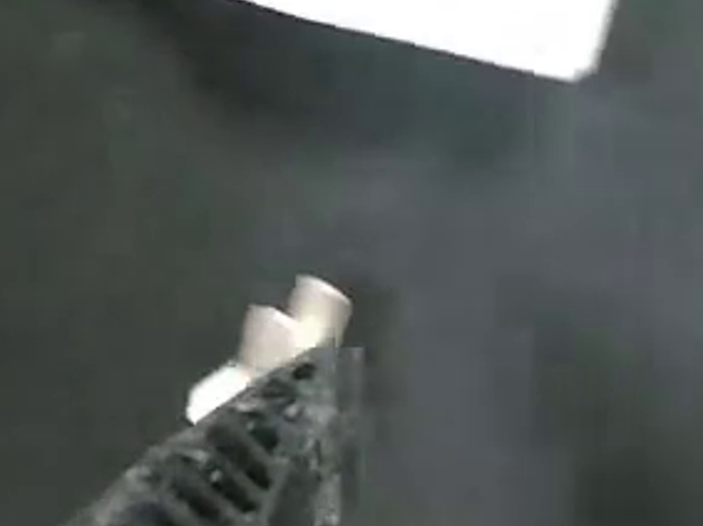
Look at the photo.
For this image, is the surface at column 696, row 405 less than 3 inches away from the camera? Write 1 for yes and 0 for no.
0

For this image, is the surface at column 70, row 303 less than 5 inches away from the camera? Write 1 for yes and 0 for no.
0

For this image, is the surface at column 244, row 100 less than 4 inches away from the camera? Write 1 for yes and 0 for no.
0

